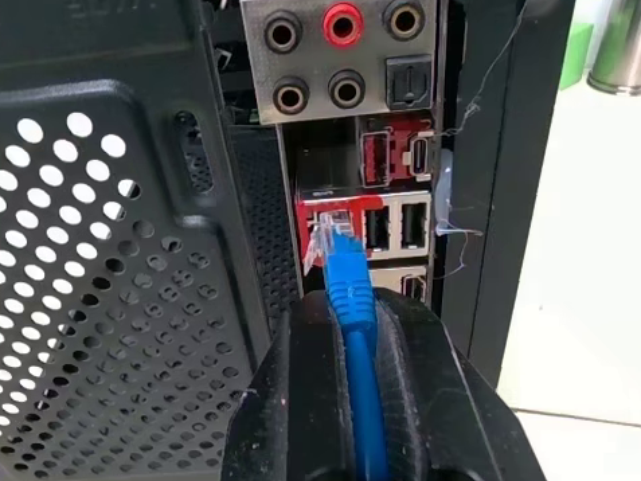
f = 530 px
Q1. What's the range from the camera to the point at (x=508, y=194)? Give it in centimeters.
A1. 12.2

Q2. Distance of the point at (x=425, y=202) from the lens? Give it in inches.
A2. 4.9

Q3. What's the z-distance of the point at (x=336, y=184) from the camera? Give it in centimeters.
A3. 12.5

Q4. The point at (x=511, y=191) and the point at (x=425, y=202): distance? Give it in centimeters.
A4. 1.9

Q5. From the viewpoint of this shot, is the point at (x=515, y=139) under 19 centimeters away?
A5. Yes.

